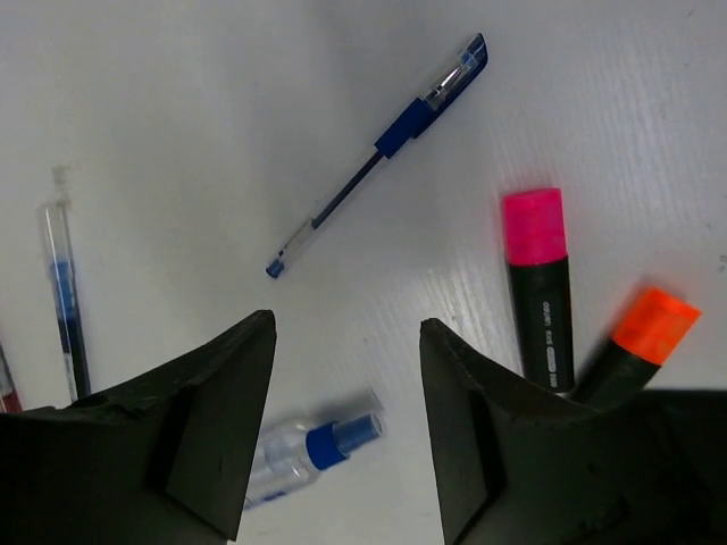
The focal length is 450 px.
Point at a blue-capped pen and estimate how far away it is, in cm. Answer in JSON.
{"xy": [429, 105], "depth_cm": 20.2}
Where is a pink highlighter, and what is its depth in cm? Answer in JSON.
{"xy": [536, 252], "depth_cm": 20.7}
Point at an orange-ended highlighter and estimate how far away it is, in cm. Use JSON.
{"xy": [654, 324], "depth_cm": 21.4}
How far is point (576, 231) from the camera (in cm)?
21.7
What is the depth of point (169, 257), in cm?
24.1
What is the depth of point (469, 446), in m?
0.080
